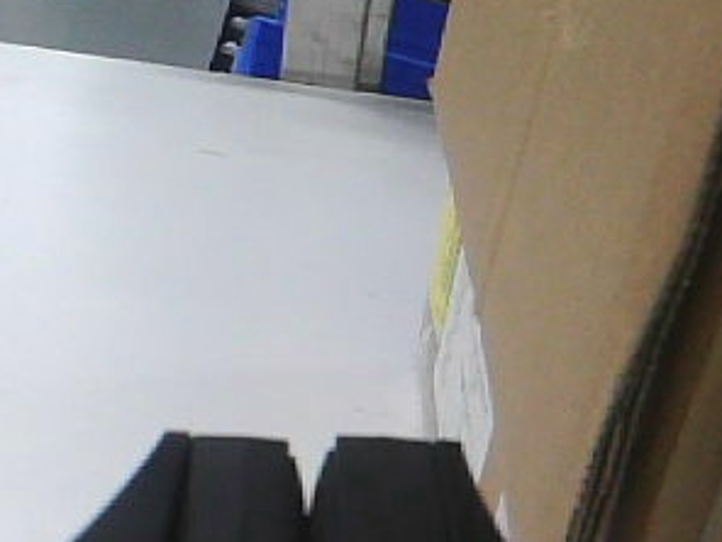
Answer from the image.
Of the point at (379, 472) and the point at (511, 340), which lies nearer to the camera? the point at (379, 472)
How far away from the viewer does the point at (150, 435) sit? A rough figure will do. 16 in
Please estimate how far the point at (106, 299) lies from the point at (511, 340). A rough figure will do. 10 in
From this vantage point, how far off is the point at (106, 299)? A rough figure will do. 19 in
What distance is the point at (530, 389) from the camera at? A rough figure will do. 9 in
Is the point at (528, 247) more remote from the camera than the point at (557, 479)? yes
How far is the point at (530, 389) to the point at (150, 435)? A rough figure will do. 8 in
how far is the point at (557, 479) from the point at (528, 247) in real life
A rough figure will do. 2 in
